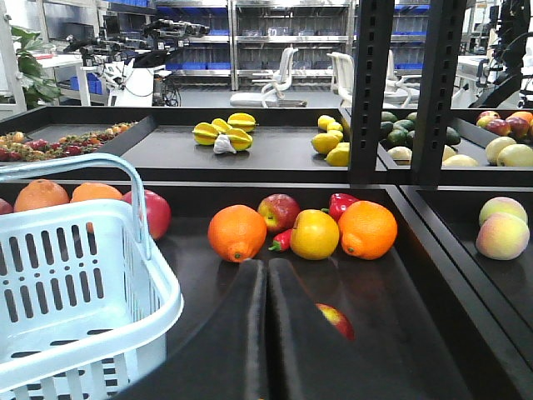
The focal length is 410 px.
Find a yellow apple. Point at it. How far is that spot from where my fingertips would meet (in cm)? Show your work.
Where the fingertips would meet: pixel (266, 292), depth: about 12.0 cm
Yellow apple: pixel (314, 234), depth: about 63.3 cm
Forward = object depth - fingertip depth = 63.3 - 12.0 = 51.3 cm
Right of the fingertips: about 7.4 cm
Down from the fingertips: about 3.9 cm
Distance = sqrt(forward^2 + right^2 + down^2) = sqrt(51.3^2 + 7.4^2 + 3.9^2) = 52.0 cm
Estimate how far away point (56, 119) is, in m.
1.562
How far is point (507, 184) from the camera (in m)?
0.856
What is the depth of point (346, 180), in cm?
88.3
